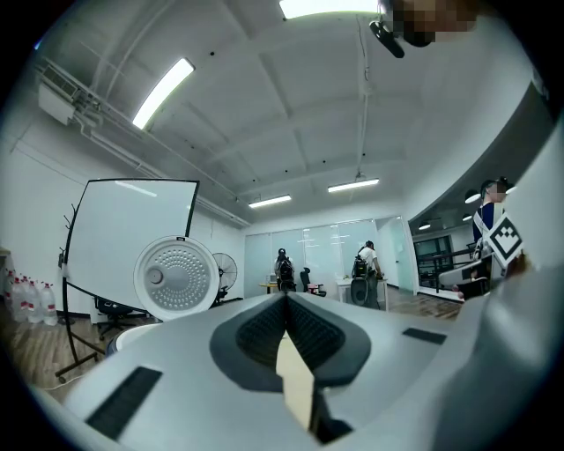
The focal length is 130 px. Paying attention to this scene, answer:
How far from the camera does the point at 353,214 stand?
3863mm

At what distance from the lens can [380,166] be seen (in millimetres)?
3149

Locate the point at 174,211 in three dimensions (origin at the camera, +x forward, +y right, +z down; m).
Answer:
(0.714, -0.690, -0.104)

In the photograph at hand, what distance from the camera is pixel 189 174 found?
118.01 inches

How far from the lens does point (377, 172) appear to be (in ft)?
11.013

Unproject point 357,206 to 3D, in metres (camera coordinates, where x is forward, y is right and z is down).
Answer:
(3.895, 2.397, -0.687)

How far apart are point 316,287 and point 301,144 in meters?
3.582

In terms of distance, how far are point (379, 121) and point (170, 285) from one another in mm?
3861

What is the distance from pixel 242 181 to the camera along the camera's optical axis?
4.056 meters

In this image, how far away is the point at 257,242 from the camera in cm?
471.8

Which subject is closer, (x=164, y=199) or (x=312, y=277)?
(x=164, y=199)

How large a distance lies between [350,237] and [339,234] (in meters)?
0.325

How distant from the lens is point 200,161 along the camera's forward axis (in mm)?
3012

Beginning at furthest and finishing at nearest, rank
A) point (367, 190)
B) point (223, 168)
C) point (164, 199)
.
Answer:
point (367, 190), point (223, 168), point (164, 199)

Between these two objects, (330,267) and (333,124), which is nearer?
(333,124)

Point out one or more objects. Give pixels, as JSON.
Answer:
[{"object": "projection screen", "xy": [115, 220]}]

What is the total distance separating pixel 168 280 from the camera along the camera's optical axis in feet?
1.031

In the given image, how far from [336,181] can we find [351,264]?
2587mm
